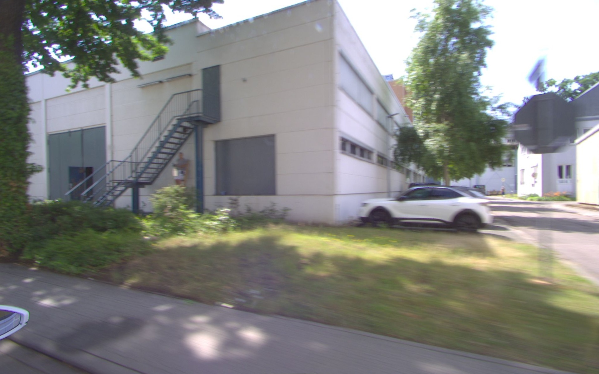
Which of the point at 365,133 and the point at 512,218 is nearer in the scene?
the point at 365,133

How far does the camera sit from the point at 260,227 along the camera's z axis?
9166 mm

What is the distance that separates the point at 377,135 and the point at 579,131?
12496mm

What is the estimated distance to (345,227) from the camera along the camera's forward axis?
405 inches

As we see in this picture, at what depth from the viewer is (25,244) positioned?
21.5ft

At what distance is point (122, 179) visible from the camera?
16008 millimetres

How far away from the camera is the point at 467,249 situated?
6.51 m

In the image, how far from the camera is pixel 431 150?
14.9 metres

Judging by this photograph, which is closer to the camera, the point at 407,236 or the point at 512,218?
the point at 407,236

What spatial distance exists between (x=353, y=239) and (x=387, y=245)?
2.74 feet

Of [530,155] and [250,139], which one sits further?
[250,139]

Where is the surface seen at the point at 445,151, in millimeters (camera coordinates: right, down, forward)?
(7065, -1911, 14860)

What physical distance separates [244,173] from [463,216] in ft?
26.6

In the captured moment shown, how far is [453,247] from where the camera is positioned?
21.9 feet

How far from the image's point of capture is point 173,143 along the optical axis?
521 inches

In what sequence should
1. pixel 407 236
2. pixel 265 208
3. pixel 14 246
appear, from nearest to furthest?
pixel 14 246
pixel 407 236
pixel 265 208

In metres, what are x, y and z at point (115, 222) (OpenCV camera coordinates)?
(-4.60, 0.71, 7.66)

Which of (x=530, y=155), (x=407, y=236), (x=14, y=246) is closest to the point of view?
(x=530, y=155)

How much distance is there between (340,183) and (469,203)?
417 cm

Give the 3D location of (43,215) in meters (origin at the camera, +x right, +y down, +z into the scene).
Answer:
(-6.50, 0.55, 7.76)

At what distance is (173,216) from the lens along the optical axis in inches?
376

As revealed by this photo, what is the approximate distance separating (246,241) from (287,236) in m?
1.22

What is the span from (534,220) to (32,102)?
19.1 m
